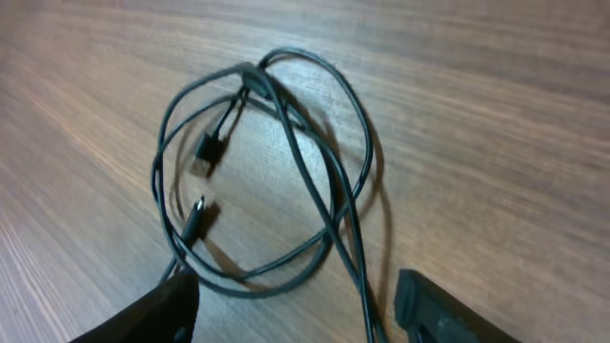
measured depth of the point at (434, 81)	15 centimetres
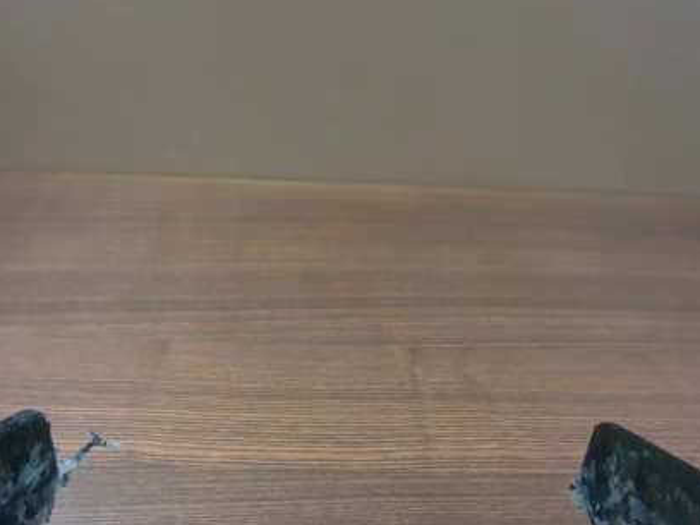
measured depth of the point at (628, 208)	62 centimetres
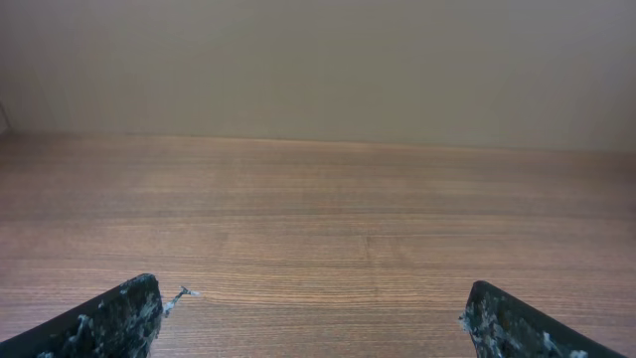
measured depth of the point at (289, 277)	32 centimetres
